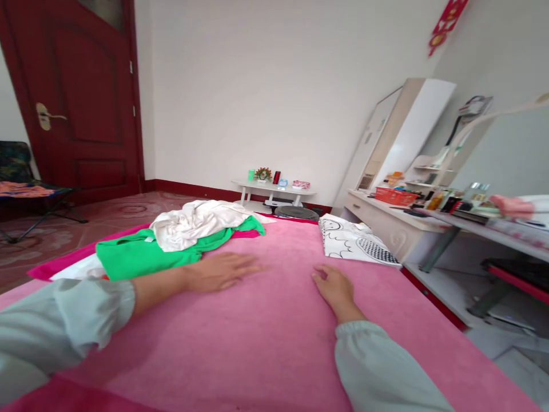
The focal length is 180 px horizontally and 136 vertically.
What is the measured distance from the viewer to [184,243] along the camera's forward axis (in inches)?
17.14

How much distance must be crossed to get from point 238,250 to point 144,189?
3130mm

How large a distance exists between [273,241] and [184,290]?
33.3 centimetres

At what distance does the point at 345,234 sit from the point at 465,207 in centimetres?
56.1

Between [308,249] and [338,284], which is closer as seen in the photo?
[338,284]

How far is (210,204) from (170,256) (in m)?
0.326

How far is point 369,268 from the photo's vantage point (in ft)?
1.721

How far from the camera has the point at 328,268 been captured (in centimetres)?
44.7

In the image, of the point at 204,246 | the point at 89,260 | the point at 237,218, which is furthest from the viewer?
the point at 237,218

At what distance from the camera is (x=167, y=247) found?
41.4cm

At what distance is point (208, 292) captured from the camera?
1.113 feet

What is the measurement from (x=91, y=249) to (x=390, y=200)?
4.453 feet

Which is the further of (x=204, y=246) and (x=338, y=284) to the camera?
(x=204, y=246)

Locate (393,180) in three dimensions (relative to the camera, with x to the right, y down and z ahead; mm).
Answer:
(981, -284, 1476)

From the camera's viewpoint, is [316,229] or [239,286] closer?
[239,286]

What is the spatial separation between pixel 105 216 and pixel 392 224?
2580mm

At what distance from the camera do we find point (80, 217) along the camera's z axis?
1710 mm

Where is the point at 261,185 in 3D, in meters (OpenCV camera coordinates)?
(-0.166, -0.341, 2.215)

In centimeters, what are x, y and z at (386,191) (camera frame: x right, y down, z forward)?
(74.3, -13.0, 119.1)

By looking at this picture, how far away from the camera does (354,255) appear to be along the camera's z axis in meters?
0.556

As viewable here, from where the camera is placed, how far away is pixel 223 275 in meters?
0.341

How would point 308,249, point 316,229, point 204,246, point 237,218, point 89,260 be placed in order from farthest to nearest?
point 316,229 → point 237,218 → point 308,249 → point 204,246 → point 89,260

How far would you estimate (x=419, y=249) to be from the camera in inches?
27.98
